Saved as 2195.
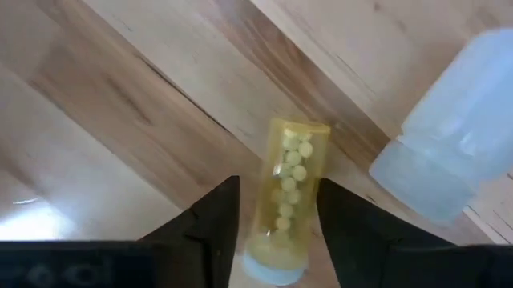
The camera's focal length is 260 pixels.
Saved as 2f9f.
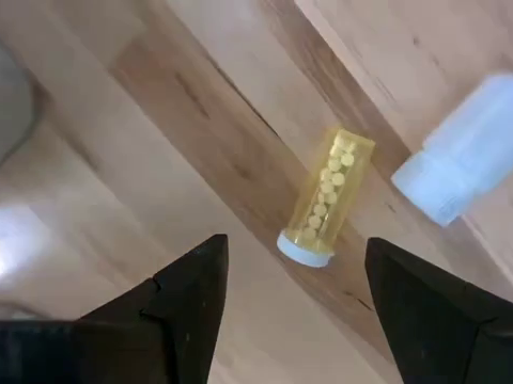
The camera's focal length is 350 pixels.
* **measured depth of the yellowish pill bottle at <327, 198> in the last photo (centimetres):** 18.0
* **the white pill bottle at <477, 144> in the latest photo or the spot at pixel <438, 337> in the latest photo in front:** spot at pixel <438, 337> in the latest photo
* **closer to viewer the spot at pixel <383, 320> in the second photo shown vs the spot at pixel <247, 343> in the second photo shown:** spot at pixel <383, 320> in the second photo shown
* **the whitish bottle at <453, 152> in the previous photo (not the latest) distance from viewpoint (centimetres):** 9.1
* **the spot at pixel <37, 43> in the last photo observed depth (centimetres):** 18.3
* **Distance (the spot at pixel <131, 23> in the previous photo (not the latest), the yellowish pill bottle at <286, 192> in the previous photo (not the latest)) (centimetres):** 9.8
